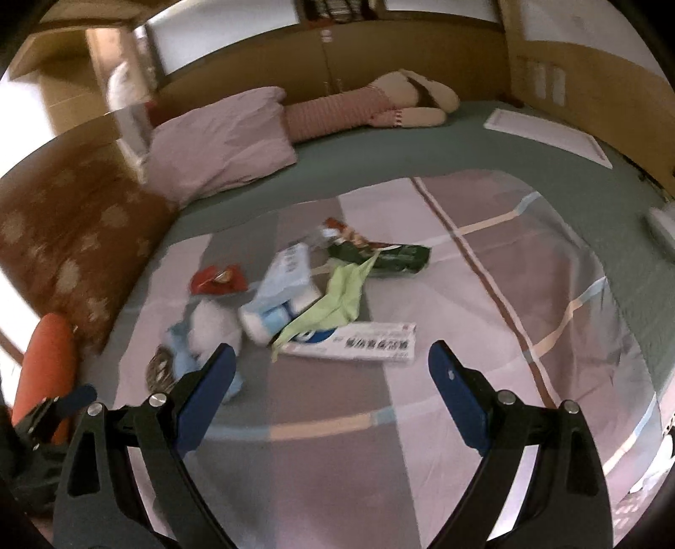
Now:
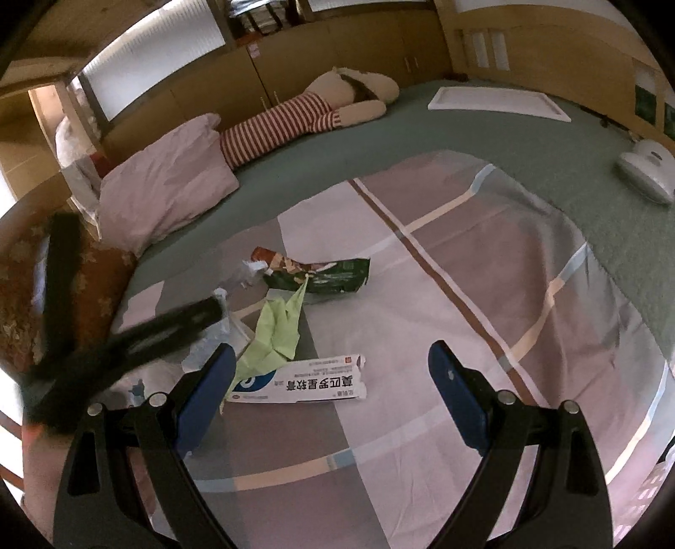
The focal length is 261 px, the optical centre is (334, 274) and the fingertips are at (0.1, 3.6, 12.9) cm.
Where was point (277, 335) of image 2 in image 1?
[345, 297]
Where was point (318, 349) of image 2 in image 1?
[375, 316]
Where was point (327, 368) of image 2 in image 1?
[386, 332]
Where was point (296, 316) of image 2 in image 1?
[360, 284]
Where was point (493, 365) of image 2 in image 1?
[518, 356]
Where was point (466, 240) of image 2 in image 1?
[507, 250]
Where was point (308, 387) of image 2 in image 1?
[367, 346]
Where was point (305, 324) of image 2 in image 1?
[364, 294]
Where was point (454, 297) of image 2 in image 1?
[494, 295]
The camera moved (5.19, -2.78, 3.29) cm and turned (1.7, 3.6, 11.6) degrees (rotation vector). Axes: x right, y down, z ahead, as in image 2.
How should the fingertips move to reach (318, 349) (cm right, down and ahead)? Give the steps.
Same point in image 1: (375, 316)
Lens distortion: small
Corrected for the turn = (375, 316) rotated by (-1.7, -3.6, -11.6) degrees = (367, 316)
Parallax in x = 367 - 318 = 49 px
Pixels from centre = 367 - 334 = 33 px
Depth = (focal length * move right - pixels from centre * move ahead) / parallax = (261 * 5.19 - 33 * 3.29) / 49 = (1354.59 - 108.57) / 49 = 1246.02 / 49 = 25.4 cm
Right of the camera: about -1.6 cm
Down from the camera: about 7.5 cm
From the fingertips = (right, down, depth) - fingertips = (-1.6, 7.5, 25.4) - (0.1, 3.6, 12.9) = (-1.7, 3.9, 12.5) cm
Would closing now pinch that exact spot? no
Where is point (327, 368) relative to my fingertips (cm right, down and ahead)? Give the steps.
Same point in image 1: (386, 332)
Lens distortion: small
Corrected for the turn = (386, 332) rotated by (-1.7, -3.6, -11.6) degrees = (381, 329)
Parallax in x = 381 - 327 = 54 px
Pixels from centre = 381 - 334 = 47 px
Depth = (focal length * move right - pixels from centre * move ahead) / parallax = (261 * 5.19 - 47 * 3.29) / 54 = (1354.59 - 154.63) / 54 = 1199.96 / 54 = 22.2 cm
Right of the camera: about -0.6 cm
Down from the camera: about 8.4 cm
From the fingertips = (right, down, depth) - fingertips = (-0.6, 8.4, 22.2) - (0.1, 3.6, 12.9) = (-0.7, 4.8, 9.3) cm
Would closing now pinch that exact spot? no
